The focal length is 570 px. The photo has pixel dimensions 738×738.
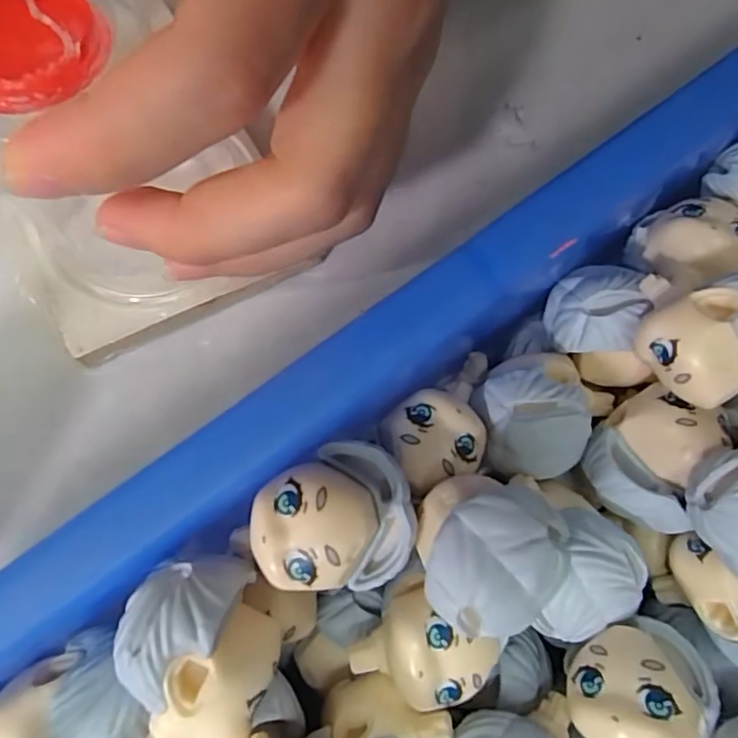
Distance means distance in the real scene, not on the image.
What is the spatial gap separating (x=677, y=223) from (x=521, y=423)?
5.0cm

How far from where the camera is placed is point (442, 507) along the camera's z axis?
95mm

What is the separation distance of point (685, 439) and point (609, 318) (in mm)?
25

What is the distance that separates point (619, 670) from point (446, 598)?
34 mm

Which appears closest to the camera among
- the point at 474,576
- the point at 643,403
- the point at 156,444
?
the point at 474,576

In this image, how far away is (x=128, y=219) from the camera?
107 millimetres

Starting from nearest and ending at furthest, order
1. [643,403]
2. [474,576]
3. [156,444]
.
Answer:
[474,576] < [643,403] < [156,444]

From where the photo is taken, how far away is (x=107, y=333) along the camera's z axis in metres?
0.147

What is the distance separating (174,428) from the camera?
0.153 metres

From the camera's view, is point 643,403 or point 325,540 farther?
point 643,403

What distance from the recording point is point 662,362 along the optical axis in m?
0.098

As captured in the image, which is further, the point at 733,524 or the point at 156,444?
the point at 156,444

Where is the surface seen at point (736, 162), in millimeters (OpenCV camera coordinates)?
(74, -42, 113)

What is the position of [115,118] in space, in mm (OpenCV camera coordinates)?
(-38, -37, 82)

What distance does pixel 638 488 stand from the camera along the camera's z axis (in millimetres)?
104

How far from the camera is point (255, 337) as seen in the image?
6.19 inches

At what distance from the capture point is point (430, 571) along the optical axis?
0.292ft

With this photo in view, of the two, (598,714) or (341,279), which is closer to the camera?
(598,714)

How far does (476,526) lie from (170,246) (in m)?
0.073

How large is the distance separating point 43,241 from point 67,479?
63 millimetres

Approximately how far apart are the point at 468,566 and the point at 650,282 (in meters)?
0.063

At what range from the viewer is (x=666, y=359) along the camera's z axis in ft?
0.319

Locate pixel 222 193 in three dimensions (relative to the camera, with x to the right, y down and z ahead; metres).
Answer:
(-0.026, -0.032, 0.100)
